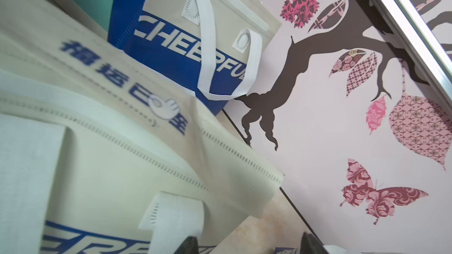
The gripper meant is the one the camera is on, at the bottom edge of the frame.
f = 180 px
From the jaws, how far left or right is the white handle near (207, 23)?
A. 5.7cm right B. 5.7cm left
B
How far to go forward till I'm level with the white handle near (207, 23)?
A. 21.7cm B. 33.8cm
A
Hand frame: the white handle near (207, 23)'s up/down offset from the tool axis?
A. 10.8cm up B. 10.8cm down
A
